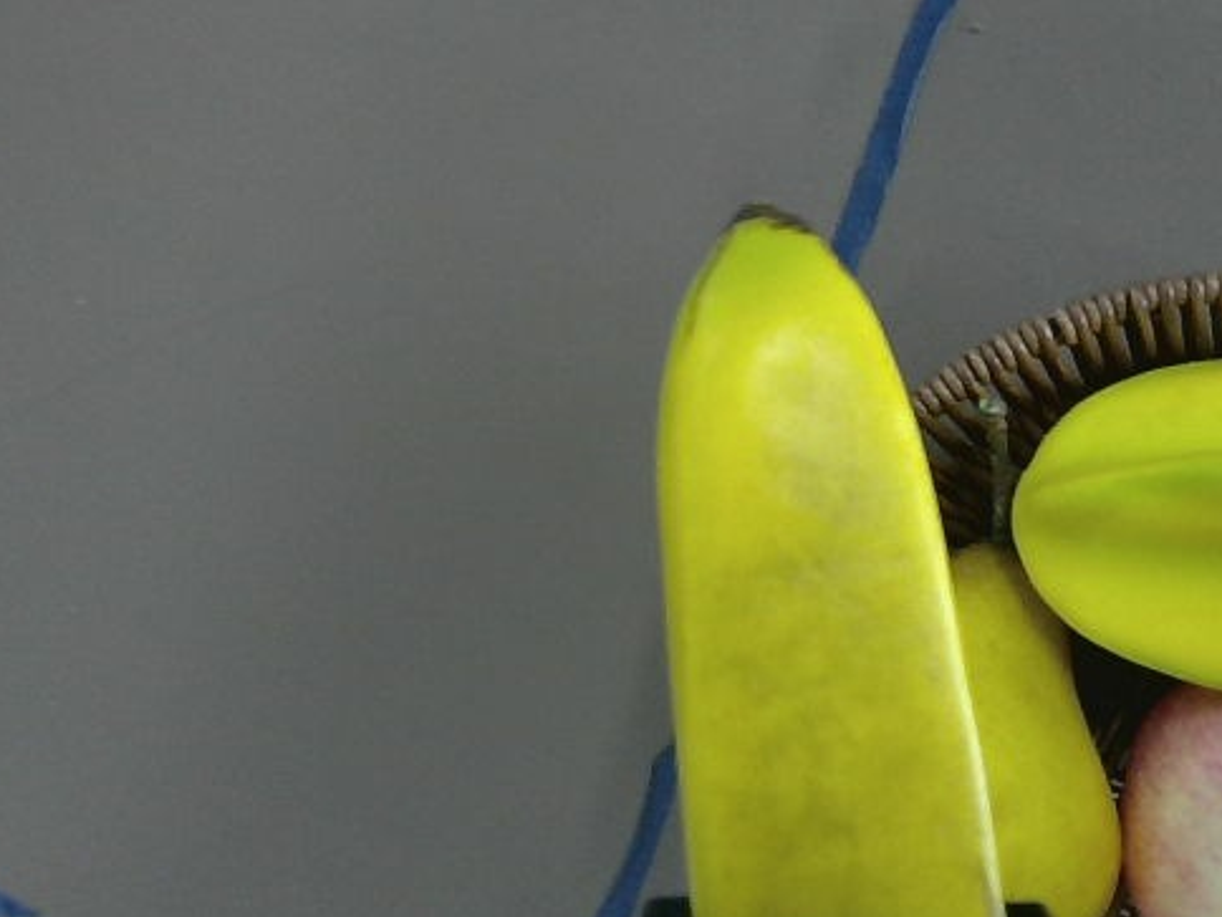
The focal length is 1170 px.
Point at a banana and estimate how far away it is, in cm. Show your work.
Pixel: (834, 807)
Endpoints: (665, 600), (946, 569)
Apparent size = √((946 - 665)² + (600 - 569)²) = 283 px
Real size ≈ 3.4 cm
Distance = focal length · real size / apparent size = 1170 · 3.4 / 283 = 14.1 cm
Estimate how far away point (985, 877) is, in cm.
13.1
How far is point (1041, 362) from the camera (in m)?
0.269
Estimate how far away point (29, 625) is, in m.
0.438
